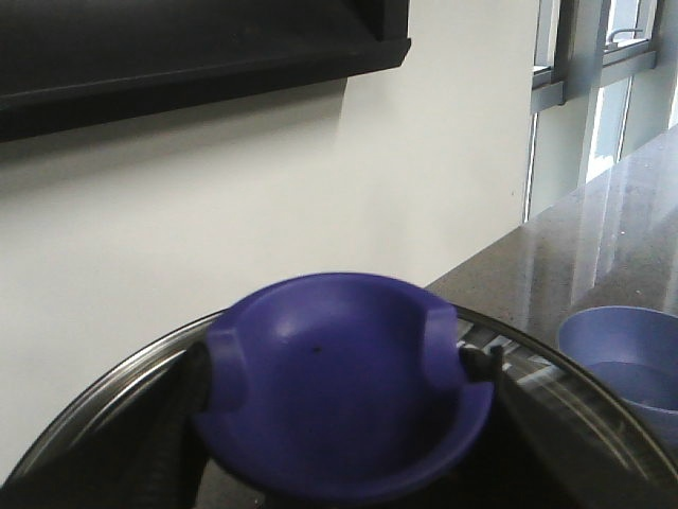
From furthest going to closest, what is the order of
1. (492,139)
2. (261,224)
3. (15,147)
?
(492,139)
(261,224)
(15,147)

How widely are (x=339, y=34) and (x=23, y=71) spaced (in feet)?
0.733

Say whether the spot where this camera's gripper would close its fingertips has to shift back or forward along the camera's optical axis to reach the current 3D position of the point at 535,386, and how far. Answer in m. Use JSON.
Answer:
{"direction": "forward", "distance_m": 0.047}

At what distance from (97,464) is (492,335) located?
0.461 feet

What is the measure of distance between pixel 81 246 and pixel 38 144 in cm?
7.3

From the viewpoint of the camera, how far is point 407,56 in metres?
0.542

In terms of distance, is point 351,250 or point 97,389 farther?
point 351,250

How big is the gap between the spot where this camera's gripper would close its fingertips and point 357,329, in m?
0.014

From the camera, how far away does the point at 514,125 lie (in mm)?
740

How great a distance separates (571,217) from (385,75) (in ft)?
1.596

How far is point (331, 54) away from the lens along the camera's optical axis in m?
0.386

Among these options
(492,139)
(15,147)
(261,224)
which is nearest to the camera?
(15,147)

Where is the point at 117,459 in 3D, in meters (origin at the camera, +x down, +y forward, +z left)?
(0.030, 0.069, 0.029)

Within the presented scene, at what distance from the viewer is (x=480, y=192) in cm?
72.8

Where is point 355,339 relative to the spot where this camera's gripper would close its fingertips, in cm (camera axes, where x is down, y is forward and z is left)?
(-0.8, 0.7, -0.4)

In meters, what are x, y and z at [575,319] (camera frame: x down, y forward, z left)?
(0.084, 0.509, -0.228)

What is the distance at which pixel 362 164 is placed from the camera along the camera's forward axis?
0.540 meters

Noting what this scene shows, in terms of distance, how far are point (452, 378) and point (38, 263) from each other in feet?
1.048

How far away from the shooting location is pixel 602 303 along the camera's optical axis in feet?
2.097

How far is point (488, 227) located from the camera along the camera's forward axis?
0.775m

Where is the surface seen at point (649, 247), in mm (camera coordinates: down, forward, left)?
(21, 756, -445)

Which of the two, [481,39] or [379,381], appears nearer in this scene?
[379,381]

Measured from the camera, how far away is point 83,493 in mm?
61

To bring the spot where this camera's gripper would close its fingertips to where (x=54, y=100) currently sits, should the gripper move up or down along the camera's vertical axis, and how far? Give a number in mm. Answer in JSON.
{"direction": "up", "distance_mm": 99}

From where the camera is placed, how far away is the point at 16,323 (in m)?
0.343

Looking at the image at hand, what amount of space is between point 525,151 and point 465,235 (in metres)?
0.175

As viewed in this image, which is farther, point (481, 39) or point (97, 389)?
point (481, 39)
